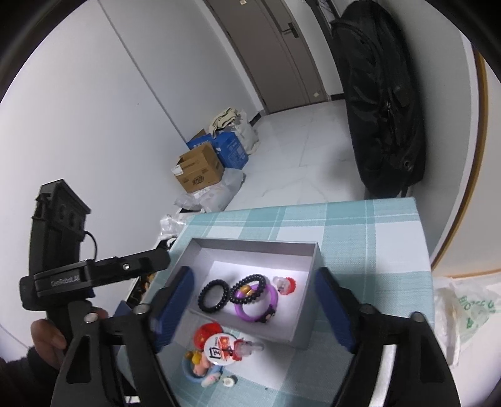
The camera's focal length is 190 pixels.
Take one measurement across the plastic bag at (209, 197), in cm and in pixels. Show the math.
Real size ≈ 40.6 cm
Endpoints: (189, 210), (243, 178)
Size in pixels = √((243 - 189)² + (210 - 178)²) = 63 px
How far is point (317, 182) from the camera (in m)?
1.00
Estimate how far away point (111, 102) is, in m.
0.75
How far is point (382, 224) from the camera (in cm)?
21.8
